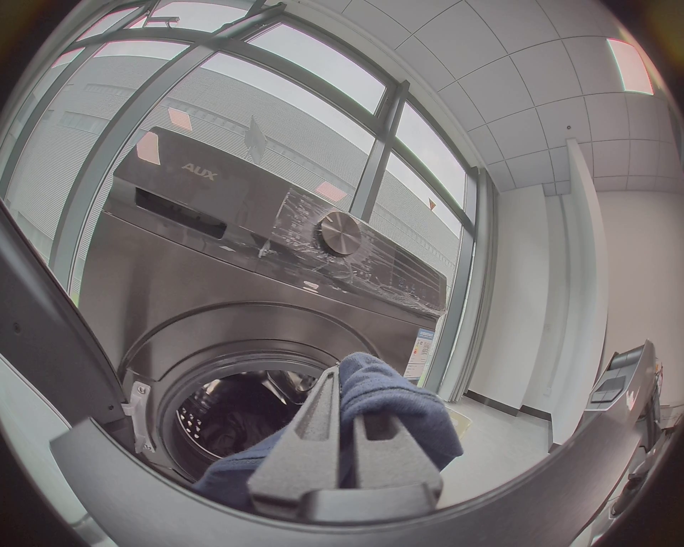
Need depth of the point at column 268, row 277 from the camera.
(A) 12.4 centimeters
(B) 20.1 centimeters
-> B
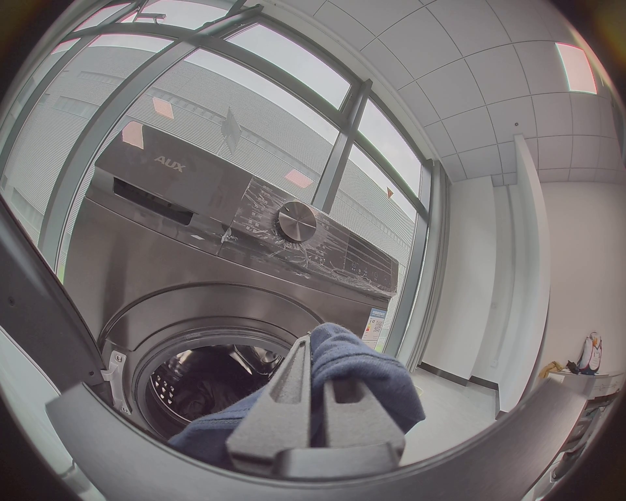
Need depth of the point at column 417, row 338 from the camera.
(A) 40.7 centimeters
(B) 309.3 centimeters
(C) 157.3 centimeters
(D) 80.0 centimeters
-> C
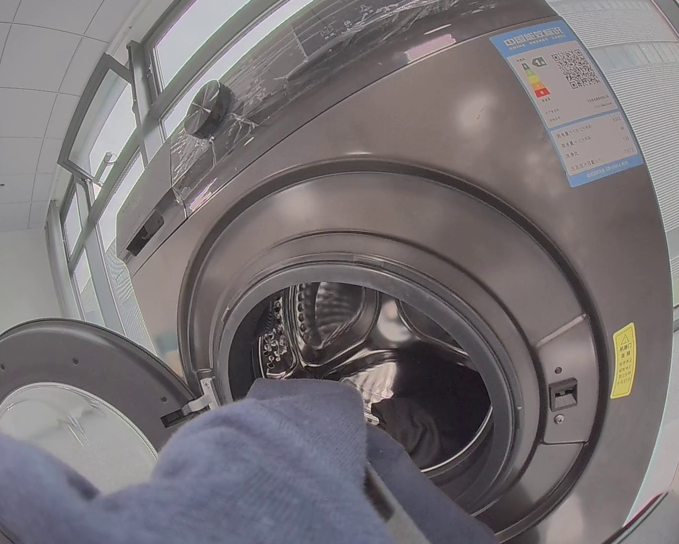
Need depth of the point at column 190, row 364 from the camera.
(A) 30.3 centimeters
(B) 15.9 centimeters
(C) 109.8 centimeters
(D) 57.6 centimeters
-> A
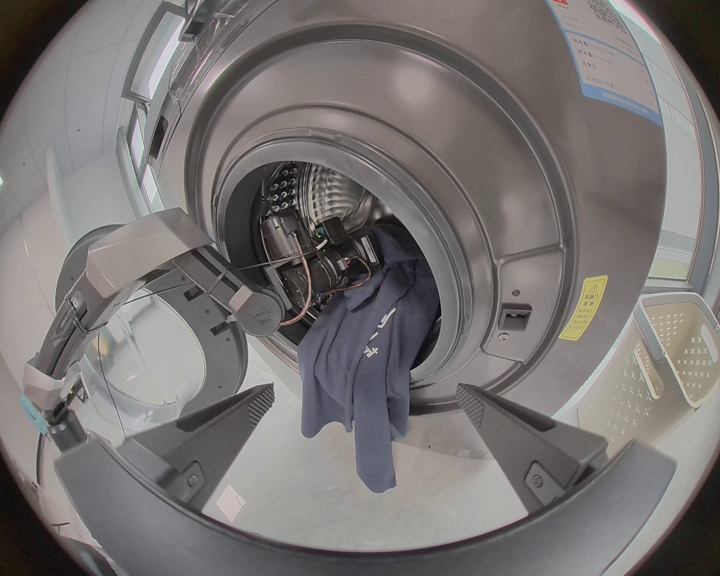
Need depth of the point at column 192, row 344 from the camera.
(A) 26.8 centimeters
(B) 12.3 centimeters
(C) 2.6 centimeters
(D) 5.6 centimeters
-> A
